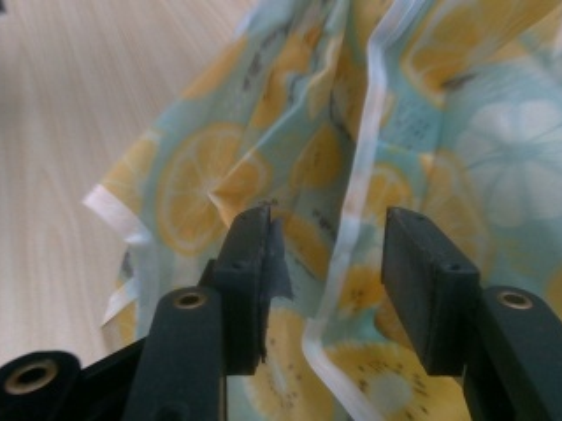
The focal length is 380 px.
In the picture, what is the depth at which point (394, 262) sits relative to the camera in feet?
0.304

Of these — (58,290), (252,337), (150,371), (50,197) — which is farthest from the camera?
(50,197)

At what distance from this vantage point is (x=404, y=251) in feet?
0.286

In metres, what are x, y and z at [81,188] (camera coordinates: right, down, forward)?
(-0.123, -0.014, 0.238)

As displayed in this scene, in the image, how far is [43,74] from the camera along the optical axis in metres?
0.296

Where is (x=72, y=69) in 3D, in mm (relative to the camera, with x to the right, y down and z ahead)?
(-159, -108, 296)

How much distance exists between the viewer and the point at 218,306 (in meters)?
0.066

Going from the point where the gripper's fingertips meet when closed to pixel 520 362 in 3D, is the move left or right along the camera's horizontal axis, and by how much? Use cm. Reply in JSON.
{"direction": "right", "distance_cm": 2.1}

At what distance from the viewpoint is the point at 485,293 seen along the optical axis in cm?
6.7

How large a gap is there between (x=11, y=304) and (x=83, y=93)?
15.4cm

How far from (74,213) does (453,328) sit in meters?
0.223

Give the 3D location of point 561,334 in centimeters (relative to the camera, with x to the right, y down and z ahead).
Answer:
(4.3, 1.9, 5.7)

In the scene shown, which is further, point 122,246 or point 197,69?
point 197,69

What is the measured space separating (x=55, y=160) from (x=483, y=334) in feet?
0.875

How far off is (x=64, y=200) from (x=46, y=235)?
0.078 ft

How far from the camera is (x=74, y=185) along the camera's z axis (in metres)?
0.240

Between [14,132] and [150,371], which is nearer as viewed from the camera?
[150,371]

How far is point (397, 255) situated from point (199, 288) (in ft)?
0.157

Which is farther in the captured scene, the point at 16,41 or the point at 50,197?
the point at 16,41

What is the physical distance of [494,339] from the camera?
0.195ft

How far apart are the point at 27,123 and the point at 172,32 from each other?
127mm

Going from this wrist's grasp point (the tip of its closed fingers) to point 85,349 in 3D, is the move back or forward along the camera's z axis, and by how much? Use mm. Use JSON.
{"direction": "forward", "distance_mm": 77}

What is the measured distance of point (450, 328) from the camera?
71 mm

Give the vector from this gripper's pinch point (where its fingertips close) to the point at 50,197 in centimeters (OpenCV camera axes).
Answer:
(-15.4, -1.5, 12.5)

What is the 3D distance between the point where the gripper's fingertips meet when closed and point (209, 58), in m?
0.221

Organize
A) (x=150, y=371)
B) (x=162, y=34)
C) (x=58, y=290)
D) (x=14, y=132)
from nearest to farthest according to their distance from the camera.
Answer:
(x=150, y=371), (x=58, y=290), (x=14, y=132), (x=162, y=34)

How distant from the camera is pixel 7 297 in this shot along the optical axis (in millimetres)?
207
